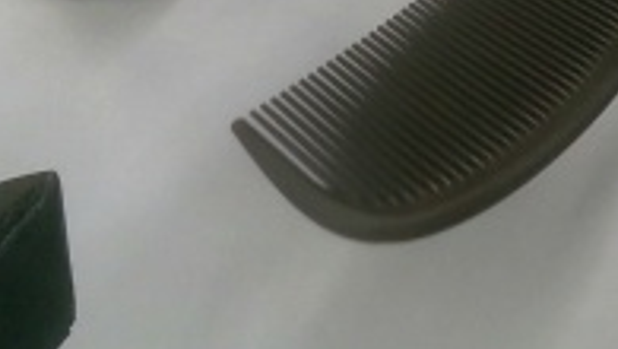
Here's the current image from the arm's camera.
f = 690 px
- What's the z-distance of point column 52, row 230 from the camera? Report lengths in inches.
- 3.4 in
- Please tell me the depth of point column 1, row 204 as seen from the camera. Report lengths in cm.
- 8.1 cm
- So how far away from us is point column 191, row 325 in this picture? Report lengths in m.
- 0.202 m
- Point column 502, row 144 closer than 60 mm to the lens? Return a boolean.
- false
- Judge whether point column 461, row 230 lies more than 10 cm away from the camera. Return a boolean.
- true
